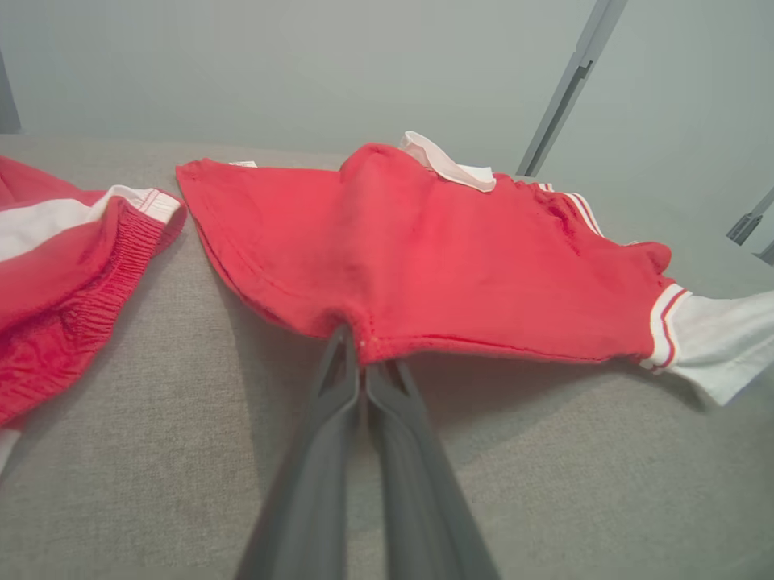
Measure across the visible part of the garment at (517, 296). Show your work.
Physical span ≈ 44.8 cm
Endpoints: (177, 168), (745, 382)
Span in the image = √((745 − 177)² + (382 − 168)²) = 607 px
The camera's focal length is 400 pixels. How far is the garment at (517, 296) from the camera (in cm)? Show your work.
Depth = focal length × physical span ÷ span in the image = 400 × 44.8 ÷ 607 = 29.5 cm
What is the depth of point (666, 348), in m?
0.27
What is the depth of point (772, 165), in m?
1.12
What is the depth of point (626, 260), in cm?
34.9
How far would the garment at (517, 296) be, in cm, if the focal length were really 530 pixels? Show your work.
Depth = focal length × physical span ÷ span in the image = 530 × 44.8 ÷ 607 = 39.1 cm
